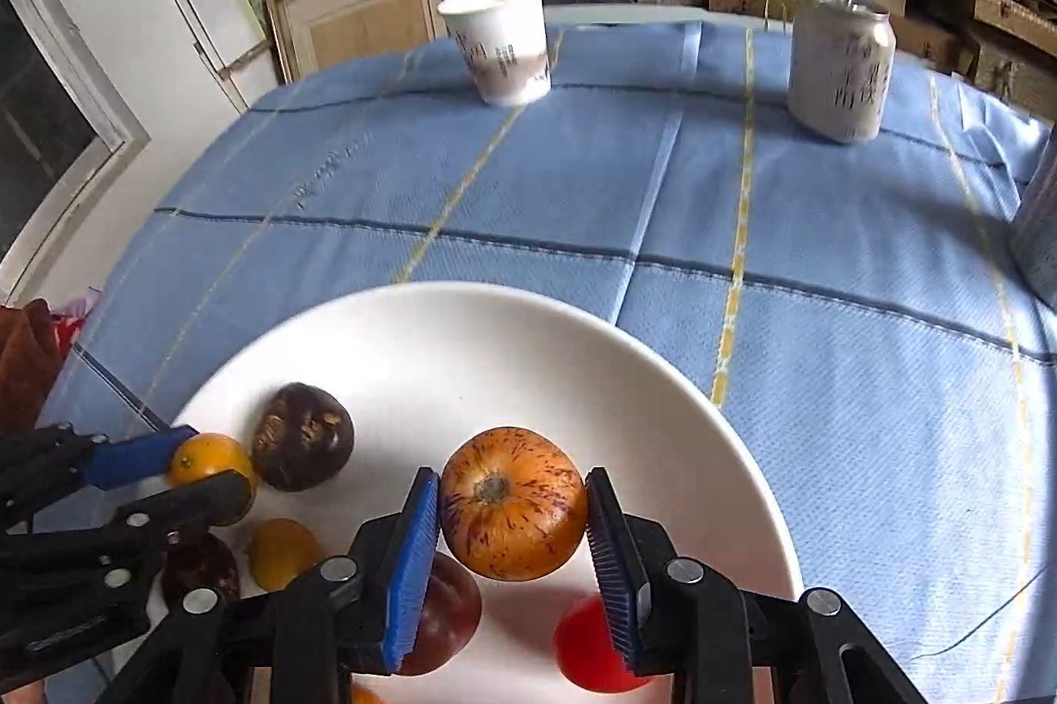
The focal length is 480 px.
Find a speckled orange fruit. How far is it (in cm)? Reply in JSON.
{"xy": [513, 502], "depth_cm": 10.6}
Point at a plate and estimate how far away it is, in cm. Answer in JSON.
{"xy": [479, 338], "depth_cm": 16.8}
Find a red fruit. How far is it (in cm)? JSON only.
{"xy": [592, 652], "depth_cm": 10.2}
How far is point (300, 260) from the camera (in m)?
0.27
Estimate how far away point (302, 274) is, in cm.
25.8
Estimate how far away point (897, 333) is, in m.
0.15
